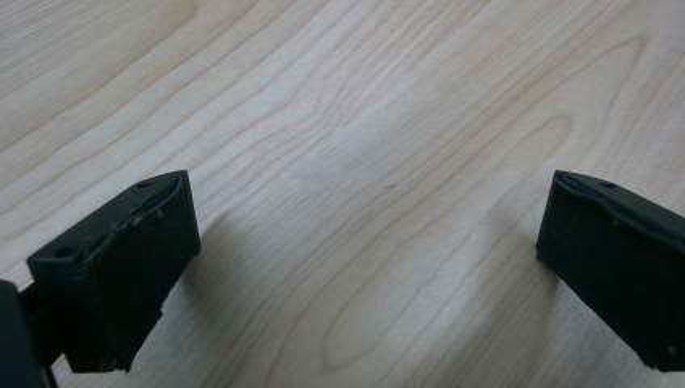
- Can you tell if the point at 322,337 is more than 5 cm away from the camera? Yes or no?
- yes
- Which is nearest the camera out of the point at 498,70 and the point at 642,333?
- the point at 642,333
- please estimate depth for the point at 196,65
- 11.8 cm
